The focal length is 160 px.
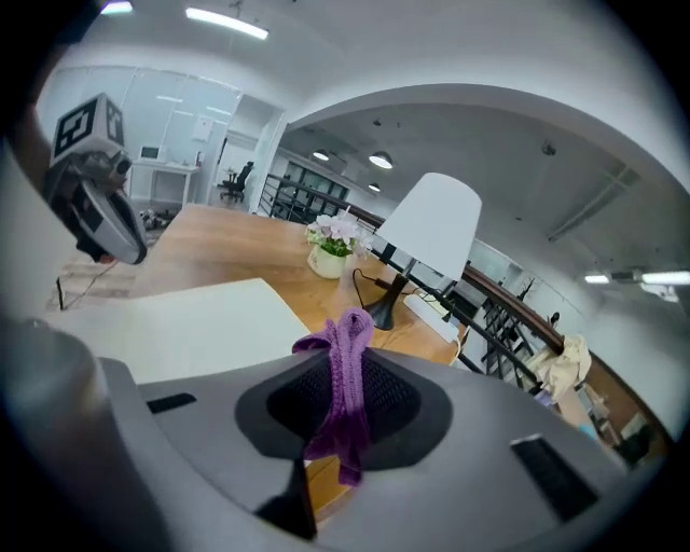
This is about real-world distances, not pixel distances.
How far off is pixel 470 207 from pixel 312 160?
584.2 cm

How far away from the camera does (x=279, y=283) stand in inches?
14.84

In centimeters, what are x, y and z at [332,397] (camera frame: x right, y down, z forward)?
(-1.1, 8.4, 9.4)

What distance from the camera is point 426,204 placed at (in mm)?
287

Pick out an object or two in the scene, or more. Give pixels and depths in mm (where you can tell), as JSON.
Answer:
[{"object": "cloth", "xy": [348, 371], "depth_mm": 92}, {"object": "white-shaded desk lamp", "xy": [431, 233], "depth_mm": 269}, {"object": "board", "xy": [182, 322]}, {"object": "small flower pot", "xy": [330, 256], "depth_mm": 476}]

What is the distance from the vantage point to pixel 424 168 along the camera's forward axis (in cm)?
357.7

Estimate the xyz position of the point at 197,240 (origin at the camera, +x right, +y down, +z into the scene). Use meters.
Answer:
(-0.420, -0.089, 0.354)

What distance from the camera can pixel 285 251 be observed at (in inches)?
21.06

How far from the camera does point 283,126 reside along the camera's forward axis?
8.143 feet

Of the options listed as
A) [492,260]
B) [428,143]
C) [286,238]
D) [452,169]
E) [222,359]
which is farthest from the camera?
[492,260]

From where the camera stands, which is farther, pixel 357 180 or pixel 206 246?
pixel 357 180

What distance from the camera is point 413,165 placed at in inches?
145.18

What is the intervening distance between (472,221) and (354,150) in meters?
5.395

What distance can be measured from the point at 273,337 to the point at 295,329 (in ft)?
0.111

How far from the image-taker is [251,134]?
2984mm

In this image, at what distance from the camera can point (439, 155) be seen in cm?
285.4

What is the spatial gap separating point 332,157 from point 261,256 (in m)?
5.868

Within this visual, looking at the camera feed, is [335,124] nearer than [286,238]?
No
